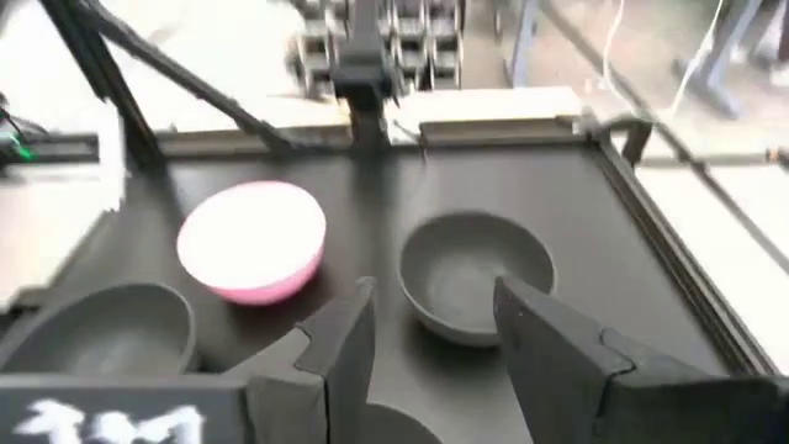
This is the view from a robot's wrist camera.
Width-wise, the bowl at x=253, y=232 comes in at one hundred fifty-four millimetres.
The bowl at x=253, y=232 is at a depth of four hundred eighty-four millimetres.
